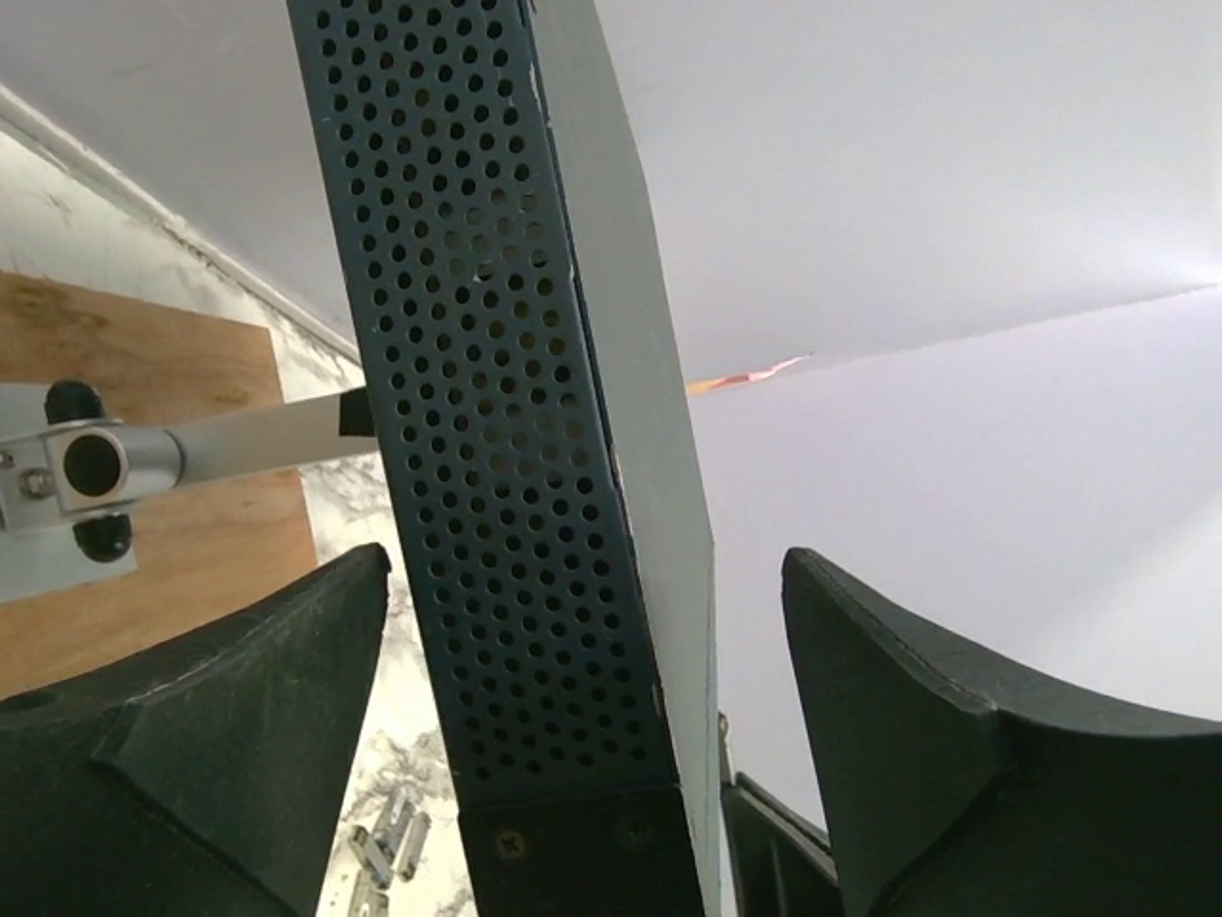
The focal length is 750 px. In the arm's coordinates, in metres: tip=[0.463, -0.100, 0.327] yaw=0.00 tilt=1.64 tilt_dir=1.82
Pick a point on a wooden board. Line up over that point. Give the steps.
Wooden board: at (218, 545)
Going straight down, the gripper lands at: (583, 562)
Offset right in the picture ≈ 0.130 m (as if seen from straight overhead; perspective puts the point's pixel left of the landing spot)
Offset up in the picture ≈ 0.241 m
Picture right, in the arm's axes = (cos(yaw), sin(yaw)) = (cos(0.00), sin(0.00)) = (1.000, 0.000)
Picture up, in the arm's axes = (-sin(yaw), cos(yaw)) = (0.000, 1.000)
Move = offset right × picture right + offset up × picture up = 0.130 × (1.000, 0.000) + 0.241 × (0.000, 1.000) = (0.130, 0.241) m
Target = tip + move = (0.463, -0.100) + (0.130, 0.241) = (0.593, 0.141) m
Length of the move = √(0.130² + 0.241²) = 0.274 m
Lined up before moving (within 0.02 m)? 0.274 ≥ 0.02, so no
